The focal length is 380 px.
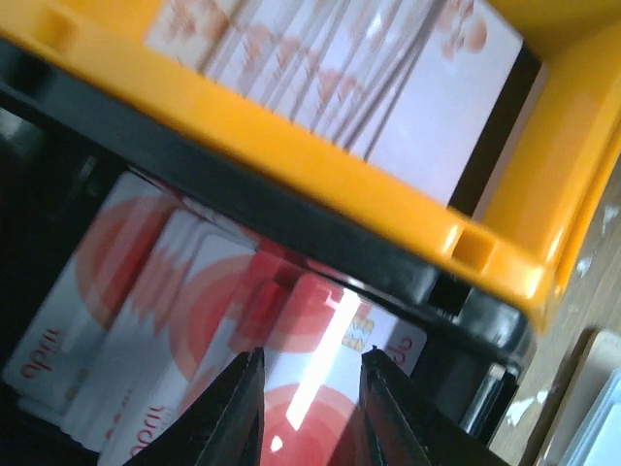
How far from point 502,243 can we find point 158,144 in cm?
6.6

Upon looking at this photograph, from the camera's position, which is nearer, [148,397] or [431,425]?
[431,425]

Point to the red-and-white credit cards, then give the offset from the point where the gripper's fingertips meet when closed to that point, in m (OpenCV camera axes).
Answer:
[175,291], offset (-0.044, -0.017, 0.027)

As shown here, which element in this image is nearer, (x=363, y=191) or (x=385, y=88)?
(x=363, y=191)

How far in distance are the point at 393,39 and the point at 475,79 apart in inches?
1.31

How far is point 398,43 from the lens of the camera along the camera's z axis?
0.428 ft

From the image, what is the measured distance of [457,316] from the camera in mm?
71

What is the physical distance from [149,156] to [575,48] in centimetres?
15.1

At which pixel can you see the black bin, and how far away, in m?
[320, 243], 0.069 m

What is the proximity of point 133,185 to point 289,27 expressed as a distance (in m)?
0.07

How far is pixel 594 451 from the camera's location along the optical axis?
143mm

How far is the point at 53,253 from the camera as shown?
12.1 centimetres

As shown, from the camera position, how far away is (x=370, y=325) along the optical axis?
13.0 centimetres

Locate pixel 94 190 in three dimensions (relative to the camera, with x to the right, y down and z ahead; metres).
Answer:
(-0.070, -0.015, 0.123)

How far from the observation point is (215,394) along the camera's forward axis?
0.07 metres

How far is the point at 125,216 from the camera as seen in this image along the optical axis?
0.402 ft

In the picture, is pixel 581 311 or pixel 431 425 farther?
pixel 581 311

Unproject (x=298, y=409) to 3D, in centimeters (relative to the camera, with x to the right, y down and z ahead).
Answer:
(-0.4, 5.6, 12.4)

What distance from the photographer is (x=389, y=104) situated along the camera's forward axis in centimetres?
12.9
